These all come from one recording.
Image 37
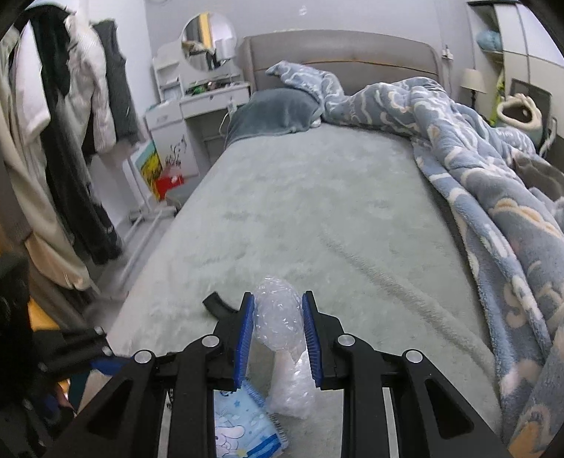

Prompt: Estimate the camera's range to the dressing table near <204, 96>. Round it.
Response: 51 inches

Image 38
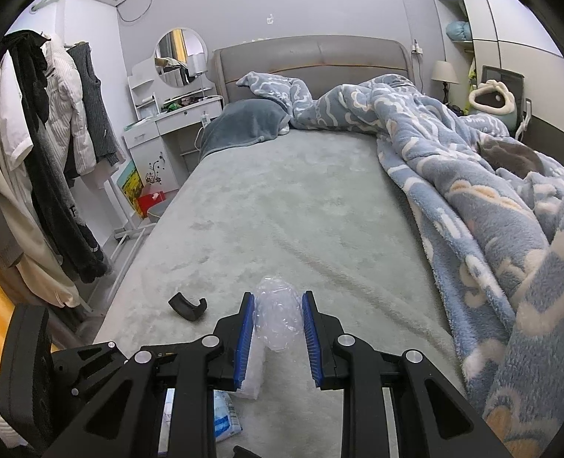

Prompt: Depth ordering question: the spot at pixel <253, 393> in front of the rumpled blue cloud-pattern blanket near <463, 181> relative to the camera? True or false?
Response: true

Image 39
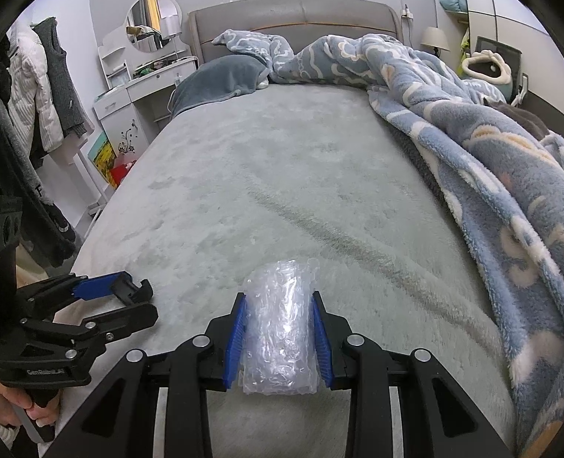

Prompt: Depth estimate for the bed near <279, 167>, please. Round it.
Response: 11 inches

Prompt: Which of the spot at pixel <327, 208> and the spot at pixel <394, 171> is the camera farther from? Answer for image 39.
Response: the spot at pixel <394, 171>

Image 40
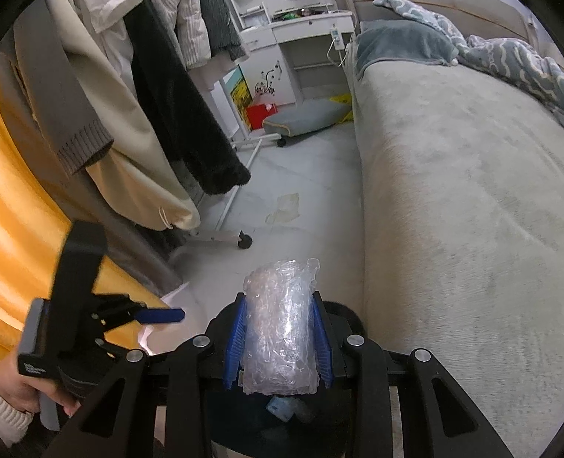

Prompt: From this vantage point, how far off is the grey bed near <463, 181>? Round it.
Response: 6 inches

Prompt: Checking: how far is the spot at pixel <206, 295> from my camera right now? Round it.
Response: 27 inches

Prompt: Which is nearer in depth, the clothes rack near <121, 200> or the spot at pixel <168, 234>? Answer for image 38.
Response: the spot at pixel <168, 234>

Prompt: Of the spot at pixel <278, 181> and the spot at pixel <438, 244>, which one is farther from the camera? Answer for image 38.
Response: the spot at pixel <278, 181>

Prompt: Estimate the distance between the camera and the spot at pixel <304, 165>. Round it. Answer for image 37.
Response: 20 inches

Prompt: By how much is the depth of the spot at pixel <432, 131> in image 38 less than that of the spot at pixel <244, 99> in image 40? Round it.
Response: 35 inches

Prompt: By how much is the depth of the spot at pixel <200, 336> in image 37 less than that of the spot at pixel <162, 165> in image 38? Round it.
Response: 51 inches

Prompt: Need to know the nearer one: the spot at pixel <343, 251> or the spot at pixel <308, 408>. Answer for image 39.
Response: the spot at pixel <308, 408>

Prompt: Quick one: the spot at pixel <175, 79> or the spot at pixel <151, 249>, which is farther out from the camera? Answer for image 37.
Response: the spot at pixel <175, 79>

